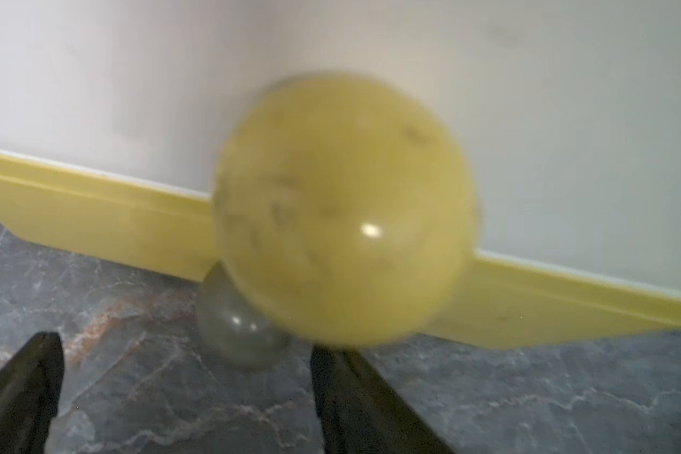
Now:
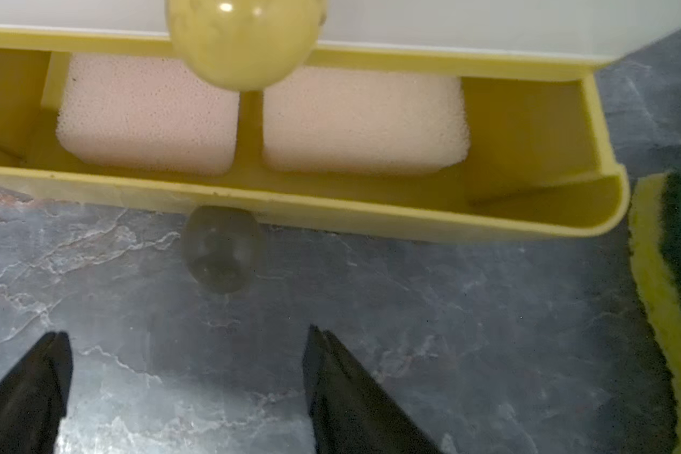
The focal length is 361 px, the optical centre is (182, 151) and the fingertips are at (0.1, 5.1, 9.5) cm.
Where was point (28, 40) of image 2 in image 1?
[4, 168]
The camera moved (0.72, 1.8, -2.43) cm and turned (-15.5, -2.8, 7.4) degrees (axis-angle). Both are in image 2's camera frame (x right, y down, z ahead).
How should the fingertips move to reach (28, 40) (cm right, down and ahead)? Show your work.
Match in image 1: (4, 168)
Lens distortion: small, but non-square pixels can throw off triangulation
Depth by eye: about 11.0 cm
Right of the camera: about -4.7 cm
Down from the camera: about -3.2 cm
Offset = (right, down, depth) - fingertips = (-4.7, -3.2, 11.0) - (0.1, 5.1, 9.5) = (-4.8, -8.3, 1.5) cm
If I closed now, would that point be between the fingertips? no
